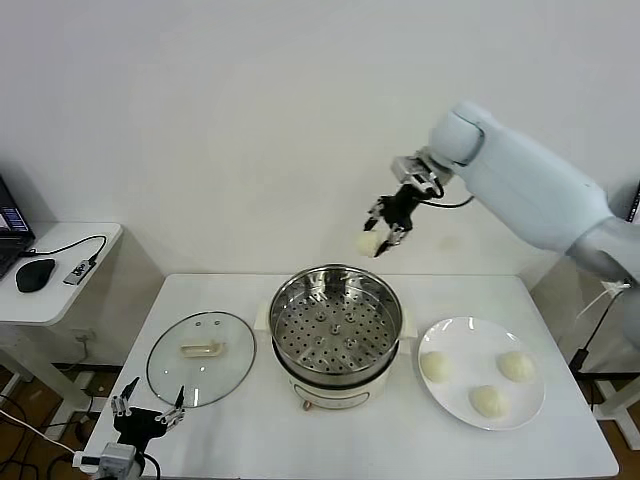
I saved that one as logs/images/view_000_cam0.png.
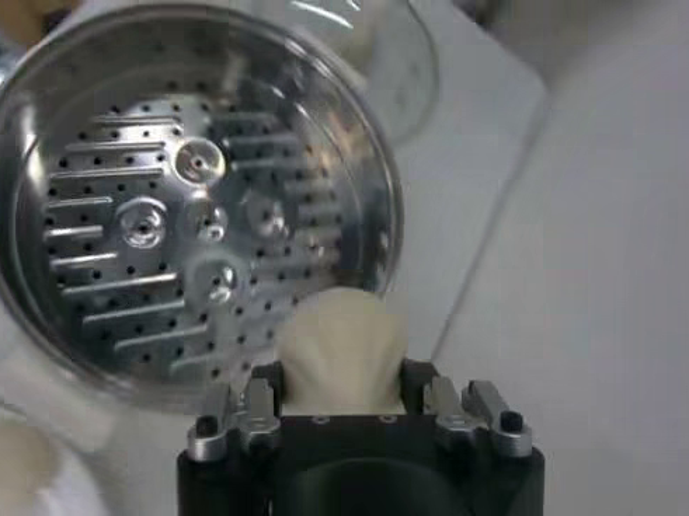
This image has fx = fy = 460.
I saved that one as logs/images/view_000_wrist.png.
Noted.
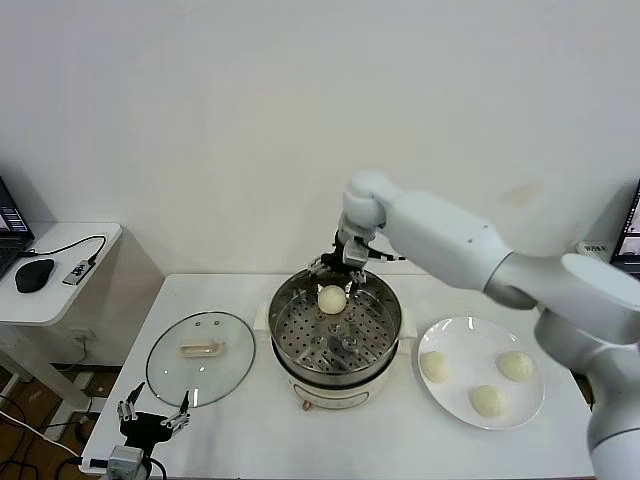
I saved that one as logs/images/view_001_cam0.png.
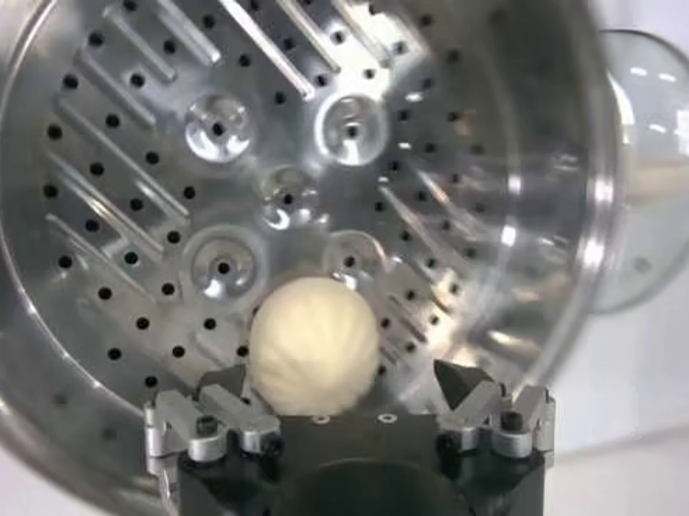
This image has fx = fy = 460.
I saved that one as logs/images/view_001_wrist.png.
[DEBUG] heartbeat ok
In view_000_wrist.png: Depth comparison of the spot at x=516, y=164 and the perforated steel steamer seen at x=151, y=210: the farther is the spot at x=516, y=164.
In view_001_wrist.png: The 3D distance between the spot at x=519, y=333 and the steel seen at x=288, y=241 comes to 136 millimetres.
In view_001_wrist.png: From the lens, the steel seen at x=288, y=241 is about 255 millimetres away.
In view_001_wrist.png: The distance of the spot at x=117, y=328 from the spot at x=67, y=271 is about 39 millimetres.
